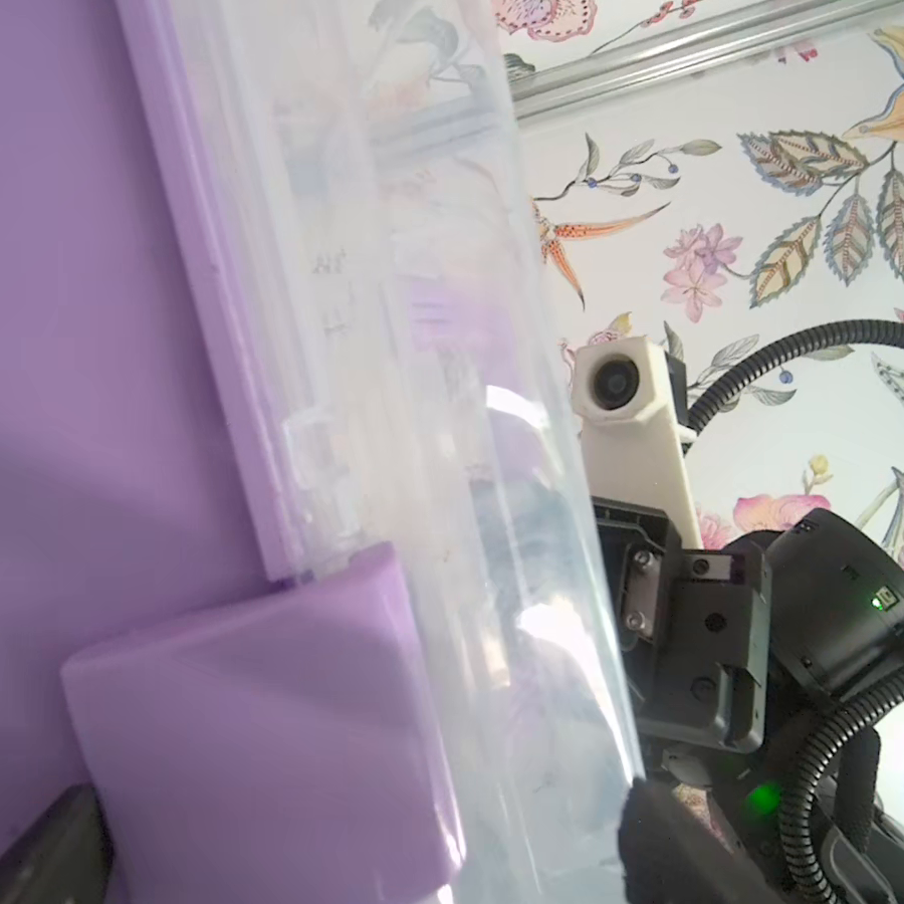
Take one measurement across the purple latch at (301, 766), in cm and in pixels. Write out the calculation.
Physical size ≈ 4.4 cm
Endpoints: (109, 827), (436, 724)
Size in pixels = √((436 - 109)² + (827 - 724)²) = 343 px
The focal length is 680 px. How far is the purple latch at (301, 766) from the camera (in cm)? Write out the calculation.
Distance = focal length × physical size / size in pixels = 680 × 4.4 / 343 = 8.7 cm
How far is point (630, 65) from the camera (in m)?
0.710
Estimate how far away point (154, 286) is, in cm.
9.0
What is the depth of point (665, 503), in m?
0.266
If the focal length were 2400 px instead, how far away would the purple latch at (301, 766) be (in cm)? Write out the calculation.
Distance = focal length × physical size / size in pixels = 2400 × 4.4 / 343 = 30.8 cm
